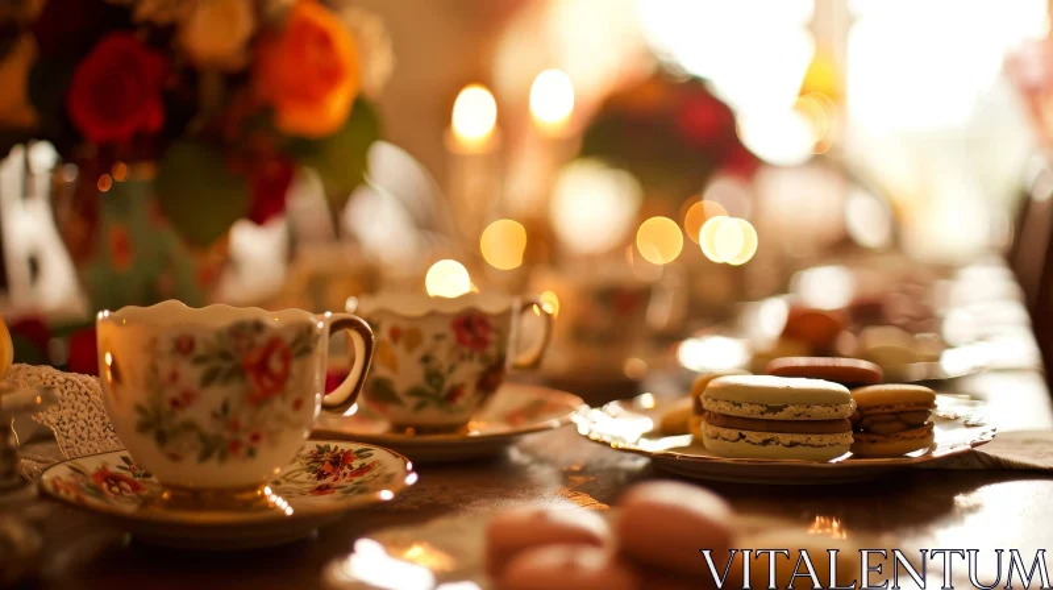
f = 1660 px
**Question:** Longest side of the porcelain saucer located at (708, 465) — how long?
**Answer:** 0.172 meters

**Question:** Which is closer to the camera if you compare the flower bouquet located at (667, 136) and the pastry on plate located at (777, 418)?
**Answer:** the pastry on plate

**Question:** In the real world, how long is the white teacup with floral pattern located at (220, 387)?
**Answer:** 0.093 meters

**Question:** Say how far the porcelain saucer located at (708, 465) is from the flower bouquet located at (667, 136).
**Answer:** 1.033 meters

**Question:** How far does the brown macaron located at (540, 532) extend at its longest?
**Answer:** 0.038 meters

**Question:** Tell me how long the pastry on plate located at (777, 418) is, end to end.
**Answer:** 0.058 meters

